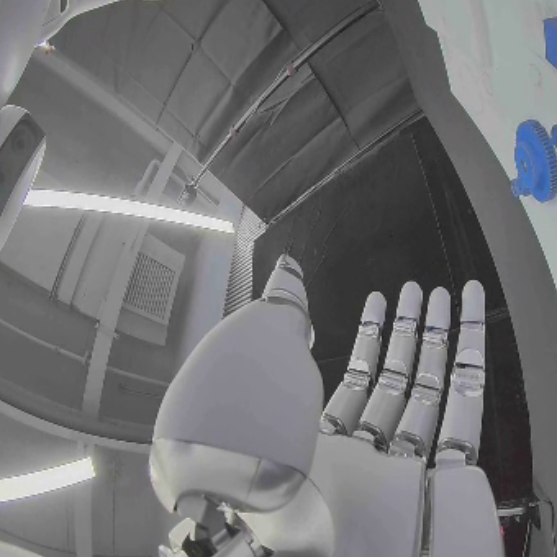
### Is the spot at 166,271 less than 3m from the camera?
Yes

### camera to the spot at 305,144 distance pls
From the lens, the spot at 305,144 is about 1.16m away.

### Please tell me the depth of the spot at 113,218 as seen from the camera.
Relative to the camera, the spot at 113,218 sits at a depth of 1.80m.

